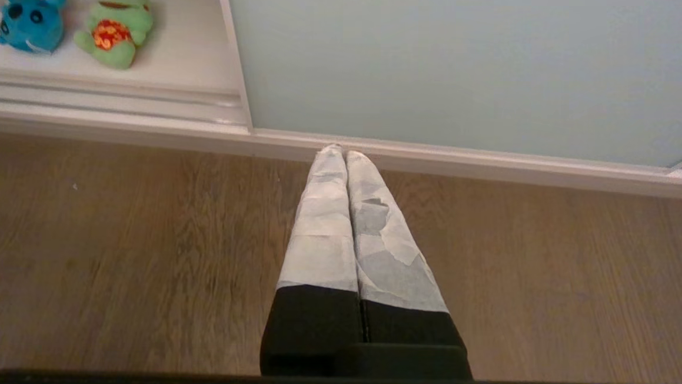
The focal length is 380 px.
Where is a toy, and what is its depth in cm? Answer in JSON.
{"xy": [120, 19], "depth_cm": 73.1}
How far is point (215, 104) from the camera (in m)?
0.741
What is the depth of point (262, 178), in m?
0.754
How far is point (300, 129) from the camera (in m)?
0.694
